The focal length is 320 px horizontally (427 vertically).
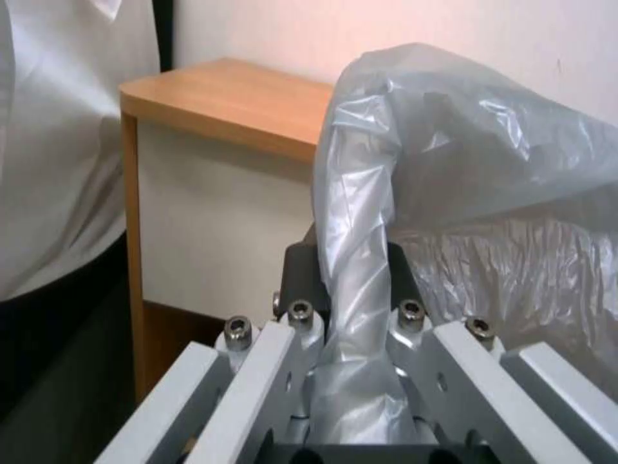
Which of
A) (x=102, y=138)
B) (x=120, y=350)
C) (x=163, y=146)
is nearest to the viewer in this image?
(x=163, y=146)

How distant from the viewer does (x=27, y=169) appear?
0.26 m

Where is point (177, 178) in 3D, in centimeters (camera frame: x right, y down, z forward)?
(-12.0, -3.7, 28.6)

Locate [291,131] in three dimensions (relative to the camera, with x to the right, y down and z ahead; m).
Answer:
(-0.016, -0.064, 0.267)

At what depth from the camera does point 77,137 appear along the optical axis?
0.30 metres

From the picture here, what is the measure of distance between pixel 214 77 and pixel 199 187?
5.73 inches

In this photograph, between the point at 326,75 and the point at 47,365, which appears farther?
the point at 326,75

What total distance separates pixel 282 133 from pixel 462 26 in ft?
1.42

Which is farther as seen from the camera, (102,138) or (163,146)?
(102,138)

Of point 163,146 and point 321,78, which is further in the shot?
point 321,78

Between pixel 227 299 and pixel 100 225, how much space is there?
162mm

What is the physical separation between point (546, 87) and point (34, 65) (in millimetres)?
706

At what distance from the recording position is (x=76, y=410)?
0.44 metres

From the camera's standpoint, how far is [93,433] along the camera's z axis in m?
0.47

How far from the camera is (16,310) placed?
279 millimetres

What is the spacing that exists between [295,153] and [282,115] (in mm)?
63

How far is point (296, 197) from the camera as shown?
0.28 metres

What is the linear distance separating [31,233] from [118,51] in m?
0.18

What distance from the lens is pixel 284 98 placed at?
1.226ft

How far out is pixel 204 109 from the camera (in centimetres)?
25.9

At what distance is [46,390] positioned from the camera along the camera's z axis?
376 mm

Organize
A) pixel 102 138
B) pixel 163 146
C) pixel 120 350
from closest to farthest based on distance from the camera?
1. pixel 163 146
2. pixel 102 138
3. pixel 120 350

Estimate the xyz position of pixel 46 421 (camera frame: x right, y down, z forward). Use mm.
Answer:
(-329, 177, 392)
